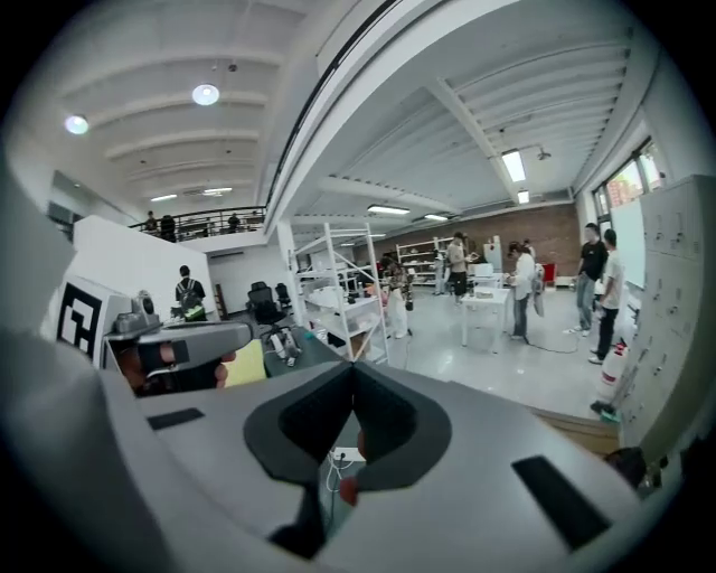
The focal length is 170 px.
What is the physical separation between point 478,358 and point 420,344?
0.98 metres

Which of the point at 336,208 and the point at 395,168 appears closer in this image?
the point at 395,168

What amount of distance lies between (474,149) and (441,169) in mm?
726

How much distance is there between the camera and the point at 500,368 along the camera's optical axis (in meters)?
1.59

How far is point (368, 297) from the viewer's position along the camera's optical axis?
7.500 ft

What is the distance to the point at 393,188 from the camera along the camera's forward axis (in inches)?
127.31

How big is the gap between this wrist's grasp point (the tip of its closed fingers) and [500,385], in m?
2.33

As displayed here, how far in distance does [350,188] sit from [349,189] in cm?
3.4

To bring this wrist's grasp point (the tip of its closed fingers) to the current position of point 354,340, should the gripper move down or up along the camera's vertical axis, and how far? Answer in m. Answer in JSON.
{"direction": "down", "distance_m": 0.824}

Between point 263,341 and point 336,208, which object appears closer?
point 263,341

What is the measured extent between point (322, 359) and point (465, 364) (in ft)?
6.47

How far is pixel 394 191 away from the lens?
128.52 inches

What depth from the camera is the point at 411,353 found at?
2.49 m

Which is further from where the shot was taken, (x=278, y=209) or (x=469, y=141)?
(x=278, y=209)

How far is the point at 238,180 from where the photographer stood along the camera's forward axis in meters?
6.68

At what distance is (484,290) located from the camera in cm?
234.9

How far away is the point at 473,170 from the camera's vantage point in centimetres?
247.0

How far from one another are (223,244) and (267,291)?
2.99 meters

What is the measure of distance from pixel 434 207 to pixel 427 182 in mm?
1428

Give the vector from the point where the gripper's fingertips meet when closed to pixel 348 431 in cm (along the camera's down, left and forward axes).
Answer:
(112.9, 5.7, 94.7)

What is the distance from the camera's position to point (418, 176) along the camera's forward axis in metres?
2.75

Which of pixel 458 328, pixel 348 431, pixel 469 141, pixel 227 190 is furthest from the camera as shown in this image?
pixel 227 190

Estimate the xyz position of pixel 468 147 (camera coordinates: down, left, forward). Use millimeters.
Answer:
(-1899, -1596, 1783)

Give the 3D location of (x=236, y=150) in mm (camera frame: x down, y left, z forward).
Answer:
(-5071, 4711, 4808)

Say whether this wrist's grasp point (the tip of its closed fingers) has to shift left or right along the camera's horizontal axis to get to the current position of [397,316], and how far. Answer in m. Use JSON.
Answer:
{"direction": "right", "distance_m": 0.752}

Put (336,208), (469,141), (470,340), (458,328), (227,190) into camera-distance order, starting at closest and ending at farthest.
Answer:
(469,141), (470,340), (458,328), (336,208), (227,190)

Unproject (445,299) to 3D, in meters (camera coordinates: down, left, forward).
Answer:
(0.605, -2.733, 4.815)
